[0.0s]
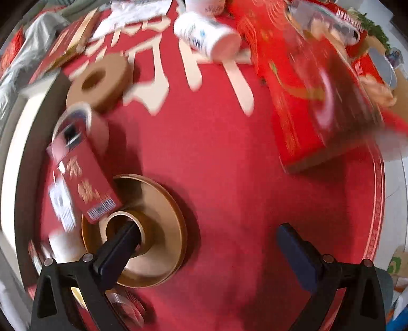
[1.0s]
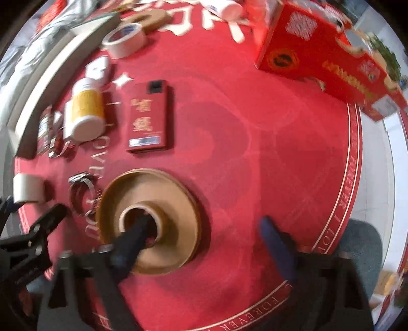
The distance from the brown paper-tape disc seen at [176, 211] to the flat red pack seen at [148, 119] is 0.076 meters.
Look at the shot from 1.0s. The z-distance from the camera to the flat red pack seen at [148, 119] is 0.116 meters.
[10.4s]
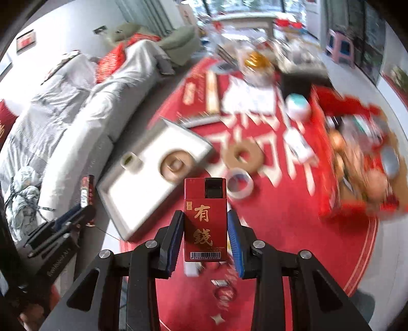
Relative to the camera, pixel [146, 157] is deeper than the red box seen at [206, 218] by 0.299 meters.
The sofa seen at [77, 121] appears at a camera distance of 0.786 meters.
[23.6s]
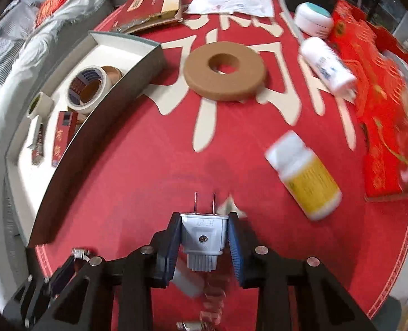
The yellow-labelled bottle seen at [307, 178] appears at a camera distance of 0.104 meters.
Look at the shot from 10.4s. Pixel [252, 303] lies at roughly 0.196 meters from the camera.
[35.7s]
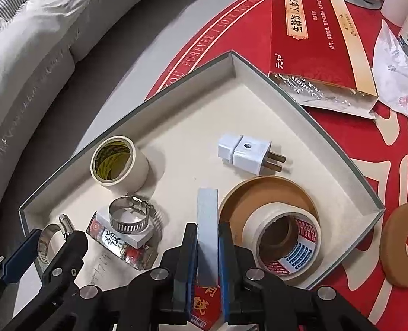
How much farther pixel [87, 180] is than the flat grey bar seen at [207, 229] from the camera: 0.117 meters.
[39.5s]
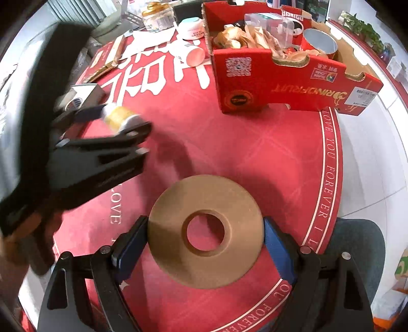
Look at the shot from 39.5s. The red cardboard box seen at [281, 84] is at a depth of 0.134 meters.
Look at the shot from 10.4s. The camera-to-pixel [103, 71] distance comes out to 1.025 meters.
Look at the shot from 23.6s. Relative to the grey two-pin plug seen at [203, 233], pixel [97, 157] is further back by 0.052 meters.
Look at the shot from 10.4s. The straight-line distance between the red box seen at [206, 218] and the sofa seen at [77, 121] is 1.198 meters.
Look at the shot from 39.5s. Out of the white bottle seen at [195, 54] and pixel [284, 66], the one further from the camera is the white bottle seen at [195, 54].
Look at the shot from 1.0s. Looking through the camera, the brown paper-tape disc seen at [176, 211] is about 0.114 meters away.
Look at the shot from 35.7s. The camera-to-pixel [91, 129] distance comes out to 0.787 meters.
